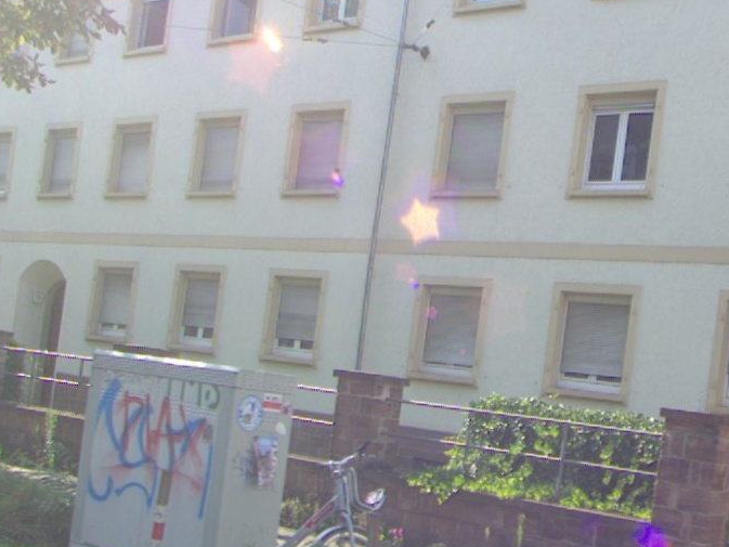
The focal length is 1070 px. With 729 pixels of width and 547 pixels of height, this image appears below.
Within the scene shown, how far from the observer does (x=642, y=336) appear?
15306mm

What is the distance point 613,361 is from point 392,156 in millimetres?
5659

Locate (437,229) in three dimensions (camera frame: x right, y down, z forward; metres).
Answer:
(1.27, -0.71, 18.18)

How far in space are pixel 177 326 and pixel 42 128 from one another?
22.6 ft

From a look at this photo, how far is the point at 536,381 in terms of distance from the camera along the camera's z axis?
53.8ft

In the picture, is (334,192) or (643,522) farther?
(334,192)

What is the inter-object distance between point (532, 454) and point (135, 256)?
15062mm

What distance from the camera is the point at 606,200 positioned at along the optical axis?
16125 millimetres

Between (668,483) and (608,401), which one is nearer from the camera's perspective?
(668,483)

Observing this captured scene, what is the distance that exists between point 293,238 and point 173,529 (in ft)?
46.2

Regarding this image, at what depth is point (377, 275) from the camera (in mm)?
18879

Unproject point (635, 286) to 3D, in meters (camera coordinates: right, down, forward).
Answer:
(4.02, 0.17, 15.52)

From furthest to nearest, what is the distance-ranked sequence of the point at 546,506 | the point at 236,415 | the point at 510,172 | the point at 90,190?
the point at 90,190 > the point at 510,172 > the point at 546,506 > the point at 236,415

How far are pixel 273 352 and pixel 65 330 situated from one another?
6.42 meters

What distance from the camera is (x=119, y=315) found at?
23.8 metres

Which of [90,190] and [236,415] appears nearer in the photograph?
[236,415]

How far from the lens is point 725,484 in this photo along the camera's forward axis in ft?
27.2

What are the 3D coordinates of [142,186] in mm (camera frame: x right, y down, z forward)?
(-4603, -1689, 23756)

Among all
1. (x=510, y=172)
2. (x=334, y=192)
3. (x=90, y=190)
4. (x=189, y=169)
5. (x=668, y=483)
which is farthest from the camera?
(x=90, y=190)

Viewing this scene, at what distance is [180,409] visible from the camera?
6626 mm

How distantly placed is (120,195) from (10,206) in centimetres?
409

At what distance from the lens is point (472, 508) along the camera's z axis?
31.4ft

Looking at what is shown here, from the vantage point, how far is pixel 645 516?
8584 millimetres
